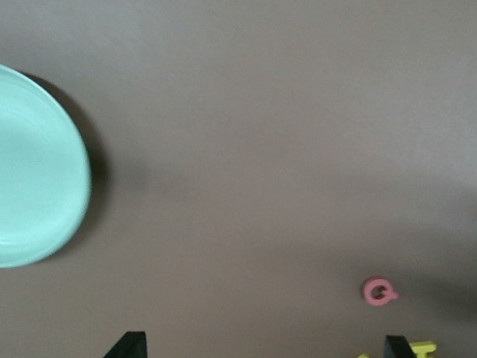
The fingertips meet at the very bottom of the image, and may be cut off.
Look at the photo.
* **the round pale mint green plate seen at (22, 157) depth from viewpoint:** 15.7 in
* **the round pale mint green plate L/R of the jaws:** Left
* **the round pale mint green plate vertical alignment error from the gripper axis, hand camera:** 3.4 in up
